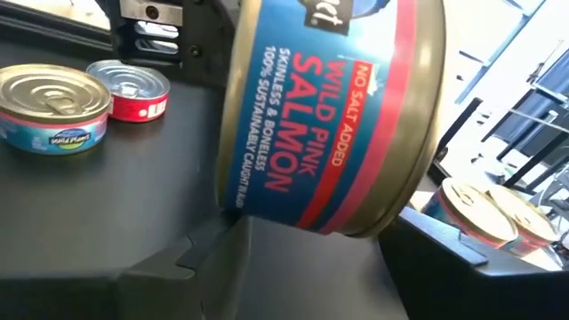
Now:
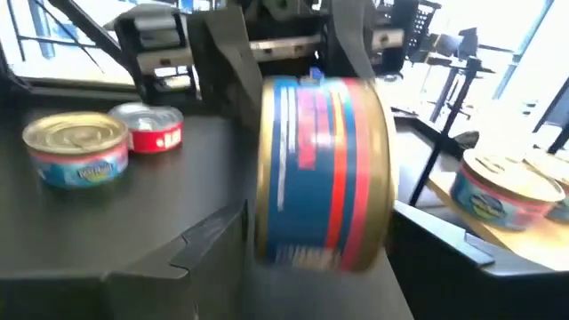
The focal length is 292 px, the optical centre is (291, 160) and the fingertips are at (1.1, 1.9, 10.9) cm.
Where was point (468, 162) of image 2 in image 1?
[445, 189]
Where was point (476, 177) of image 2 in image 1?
[447, 204]
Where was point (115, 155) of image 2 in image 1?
[95, 124]
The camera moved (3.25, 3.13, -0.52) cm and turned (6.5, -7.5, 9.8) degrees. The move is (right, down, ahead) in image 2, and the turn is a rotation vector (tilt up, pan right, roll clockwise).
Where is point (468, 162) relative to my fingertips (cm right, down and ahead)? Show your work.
In image 1: (445, 189)
Lens distortion: small
With the camera's turn undone = (445, 189) rotated by (-6.5, 7.5, -9.8) degrees = (506, 194)
Parallax in x = 506 - 468 = 38 px
Pixels from centre = 506 - 291 = 215 px
Depth = (focal length * move right - pixels from centre * move ahead) / parallax = (292 * 3.25 - 215 * (-0.52)) / 38 = (949 - (-111.8)) / 38 = 1060.8 / 38 = 27.9 cm
Right of the camera ~ 17.2 cm
Down from the camera ~ 0.1 cm
From the fingertips = (right, down, depth) - fingertips = (17.2, 0.1, 27.9) - (1.1, 1.9, 10.9) = (16.1, -1.8, 17.0) cm
Between the fingers? no
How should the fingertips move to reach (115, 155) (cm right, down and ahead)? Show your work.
In image 1: (95, 124)
Lens distortion: small
With the camera's turn undone = (95, 124) rotated by (-6.5, 7.5, -9.8) degrees = (146, 187)
Parallax in y = 187 - 155 = 32 px
Pixels from centre = 187 - 160 = 27 px
Depth = (focal length * move down - pixels from centre * move ahead) / parallax = (292 * 3.13 - 27 * (-0.52)) / 32 = (913.96 - (-14.04)) / 32 = 928 / 32 = 29.0 cm
Right of the camera ~ -17.7 cm
Down from the camera ~ -0.6 cm
From the fingertips = (right, down, depth) - fingertips = (-17.7, -0.6, 29.0) - (1.1, 1.9, 10.9) = (-18.8, -2.5, 18.1) cm
Between the fingers? no
